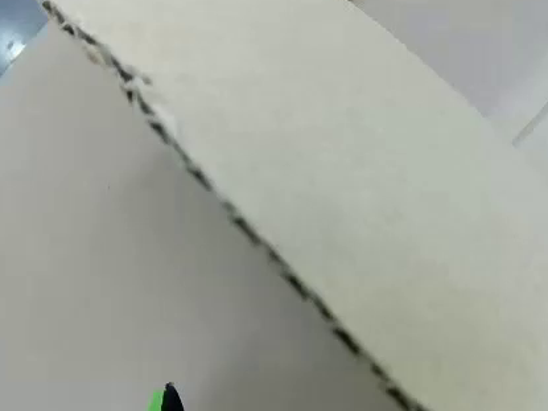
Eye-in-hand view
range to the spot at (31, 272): 0.283 metres
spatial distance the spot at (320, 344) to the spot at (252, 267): 0.054 metres
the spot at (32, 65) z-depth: 0.308 metres
